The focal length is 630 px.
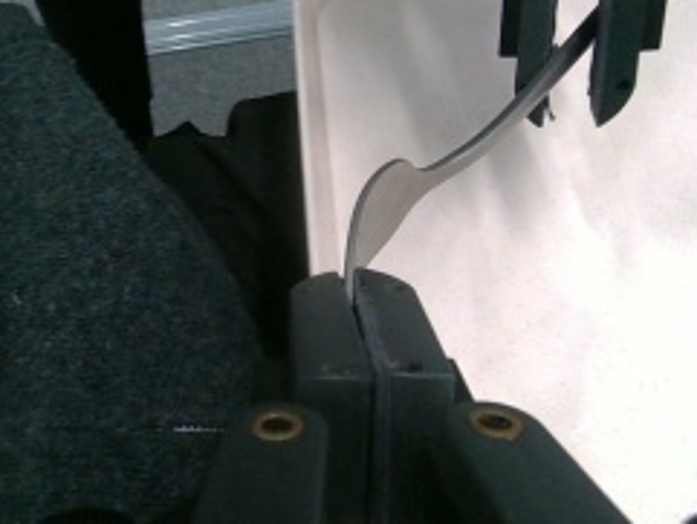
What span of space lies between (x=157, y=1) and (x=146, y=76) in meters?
0.970

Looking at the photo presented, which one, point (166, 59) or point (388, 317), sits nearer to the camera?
point (388, 317)

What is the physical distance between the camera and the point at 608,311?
0.660 feet

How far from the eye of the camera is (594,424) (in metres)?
0.184

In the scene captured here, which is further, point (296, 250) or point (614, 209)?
point (296, 250)

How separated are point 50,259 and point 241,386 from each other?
0.270 ft

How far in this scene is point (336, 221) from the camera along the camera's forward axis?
225 millimetres

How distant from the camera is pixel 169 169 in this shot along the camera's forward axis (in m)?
0.329

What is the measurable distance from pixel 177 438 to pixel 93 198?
0.094 metres

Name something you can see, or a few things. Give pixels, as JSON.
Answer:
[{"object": "handle", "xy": [487, 128]}]

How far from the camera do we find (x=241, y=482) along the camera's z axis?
0.062 meters

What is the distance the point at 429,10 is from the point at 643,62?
0.087m

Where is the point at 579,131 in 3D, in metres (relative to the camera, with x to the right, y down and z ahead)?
(0.083, -0.047, 0.237)

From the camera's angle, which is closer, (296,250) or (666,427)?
(666,427)

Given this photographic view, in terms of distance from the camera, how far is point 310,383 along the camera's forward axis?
0.267 feet

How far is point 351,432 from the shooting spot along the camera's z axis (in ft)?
0.268

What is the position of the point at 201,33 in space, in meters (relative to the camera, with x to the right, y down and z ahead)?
(-0.292, -0.449, 1.233)

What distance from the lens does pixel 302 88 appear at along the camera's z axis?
0.811 feet
